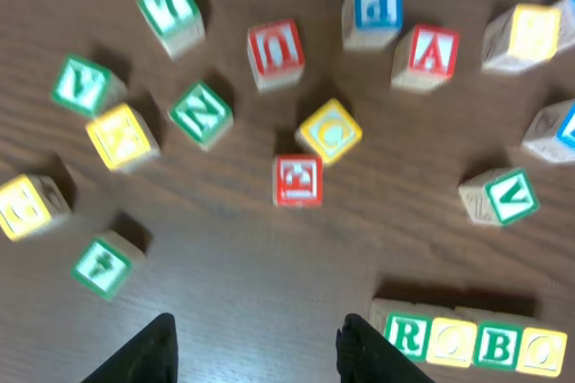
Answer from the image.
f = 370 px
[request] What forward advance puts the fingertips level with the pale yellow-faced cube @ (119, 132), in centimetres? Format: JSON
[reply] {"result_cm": 15.2}
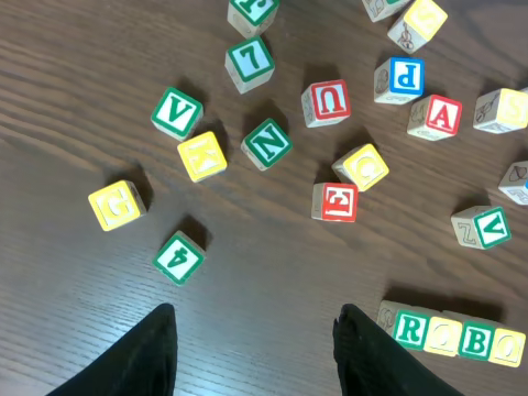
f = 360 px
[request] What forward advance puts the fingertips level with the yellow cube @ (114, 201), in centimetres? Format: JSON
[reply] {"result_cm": 16.8}
